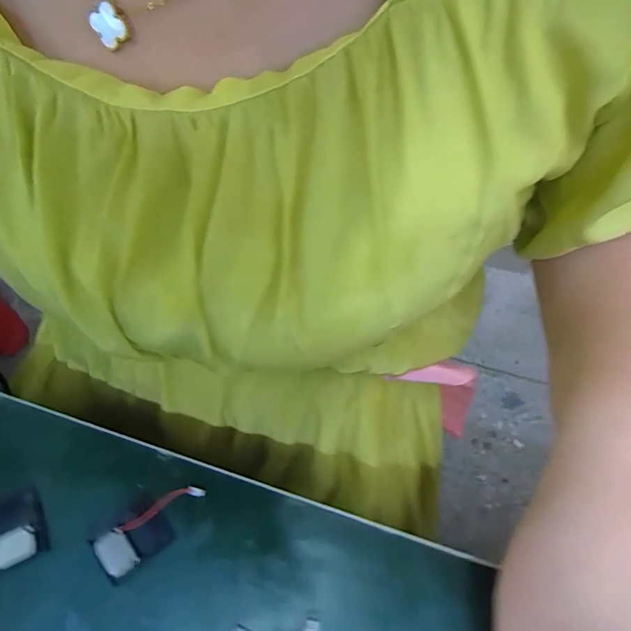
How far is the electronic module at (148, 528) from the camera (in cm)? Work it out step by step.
Edges: (102, 570), (200, 487)
Actual size ≈ 5.8 cm
Size in pixels = √((200 - 102)² + (570 - 487)²) = 128 px
Focal length ≈ 430 px
Depth = focal length × actual size / size in pixels = 430 × 5.8 / 128 = 19.5 cm
